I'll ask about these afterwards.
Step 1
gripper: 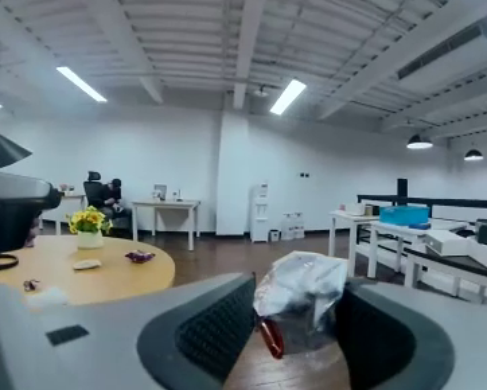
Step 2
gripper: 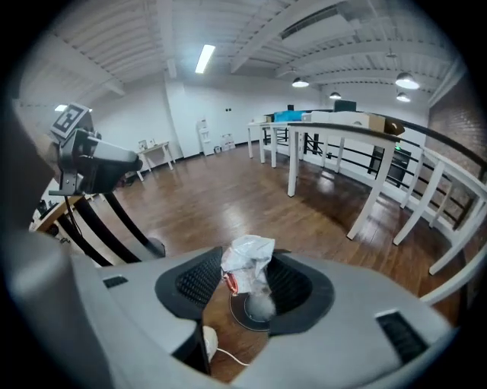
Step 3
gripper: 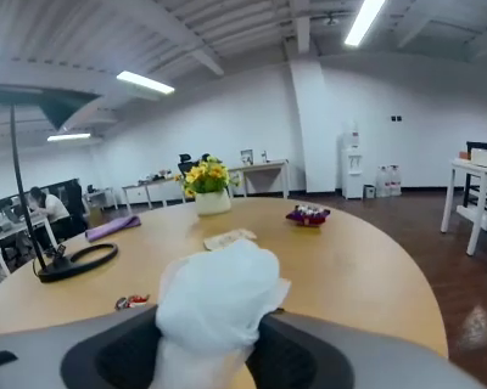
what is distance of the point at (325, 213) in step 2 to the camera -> I'd estimate 0.92 m.
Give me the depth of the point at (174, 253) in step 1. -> About 3.05 m.
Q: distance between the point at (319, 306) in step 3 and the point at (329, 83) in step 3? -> The distance is about 3.91 m.
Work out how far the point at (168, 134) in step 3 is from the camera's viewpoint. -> Maybe 4.10 m.
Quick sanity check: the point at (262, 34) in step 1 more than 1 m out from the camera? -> Yep.
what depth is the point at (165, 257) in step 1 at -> About 0.86 m.
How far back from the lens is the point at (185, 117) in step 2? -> About 2.85 m.
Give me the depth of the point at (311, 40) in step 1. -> The point at (311, 40) in step 1 sits about 2.02 m away.
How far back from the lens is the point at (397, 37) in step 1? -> Depth: 1.52 m.
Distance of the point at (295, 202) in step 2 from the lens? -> Depth: 1.10 m.
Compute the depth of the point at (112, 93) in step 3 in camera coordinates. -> It's about 3.25 m away.
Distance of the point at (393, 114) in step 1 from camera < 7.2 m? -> Yep.
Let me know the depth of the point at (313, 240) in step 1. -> 3.81 m or so.
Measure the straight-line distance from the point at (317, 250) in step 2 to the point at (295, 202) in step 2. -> It comes to 0.53 m.
